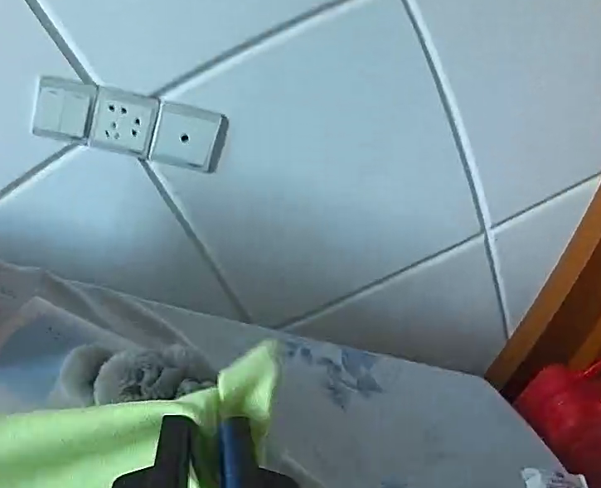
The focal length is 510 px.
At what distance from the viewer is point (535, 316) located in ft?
2.687

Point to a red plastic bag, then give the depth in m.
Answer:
(588, 408), 0.649 m

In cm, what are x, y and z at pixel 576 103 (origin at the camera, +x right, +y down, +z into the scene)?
(45.4, -23.2, 72.1)

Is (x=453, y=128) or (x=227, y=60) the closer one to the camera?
(x=227, y=60)

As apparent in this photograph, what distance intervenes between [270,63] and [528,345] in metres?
0.609

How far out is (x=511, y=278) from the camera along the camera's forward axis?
866mm

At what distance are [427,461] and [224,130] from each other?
478 mm

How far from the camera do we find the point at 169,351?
393 millimetres

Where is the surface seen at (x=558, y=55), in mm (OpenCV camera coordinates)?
(406, -293, 678)

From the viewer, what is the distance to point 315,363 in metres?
0.565

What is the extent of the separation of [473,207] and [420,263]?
0.417ft

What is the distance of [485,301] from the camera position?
2.892 feet

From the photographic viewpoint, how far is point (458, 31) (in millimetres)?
649

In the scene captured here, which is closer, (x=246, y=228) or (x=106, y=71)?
(x=106, y=71)

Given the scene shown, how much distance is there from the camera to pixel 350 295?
831 mm

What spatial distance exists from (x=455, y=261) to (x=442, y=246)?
0.136 ft

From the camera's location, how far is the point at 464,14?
63.7 centimetres

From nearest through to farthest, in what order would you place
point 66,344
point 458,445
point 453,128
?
point 66,344 < point 458,445 < point 453,128
